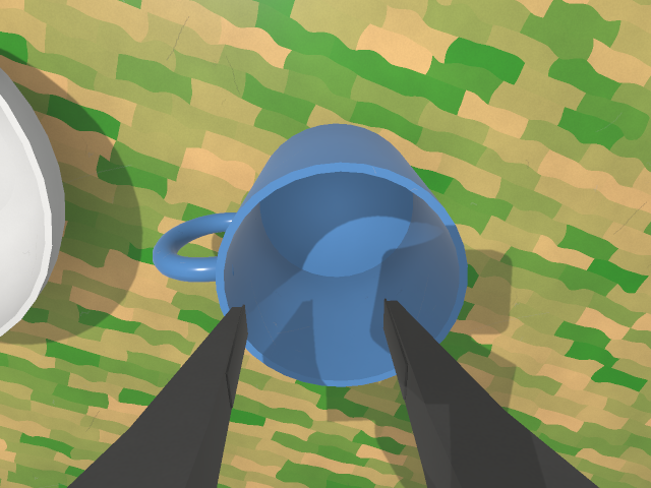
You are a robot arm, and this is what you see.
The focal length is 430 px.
**Question:** Which of the two, the surface at <421, 104> or the surface at <306, 473>, is further from the camera?
**Answer:** The surface at <306, 473>, I'd say.

**Question:** So how far away from us is the mug at <330, 256> in this picture? Answer in centimetres.
**Answer:** Roughly 25.4cm.

**Question:** What is the direct line distance between the mug at <330, 256> and the surface at <296, 250>? Answer in centimetres.
**Answer:** My estimate is 2.0cm.

**Question:** how far the surface at <547, 26> from the surface at <421, 104>
Answer in centimetres.
**Answer:** Roughly 6.8cm in a straight line.

**Question:** Which is further off, the surface at <306, 332> or the surface at <574, 463>?
**Answer:** It's the surface at <574, 463>.

**Question:** What's the camera's distance to the surface at <296, 250>? Answer in centimetres.
**Answer:** 25.2cm, roughly.

**Question:** quick check: the surface at <250, 463> or the surface at <547, 26> closer to cam?
**Answer:** The surface at <547, 26> is nearer.

**Question:** How far does the surface at <574, 463> sit from the surface at <306, 473>? Answer in centimetres.
**Answer:** Close to 19.9cm.

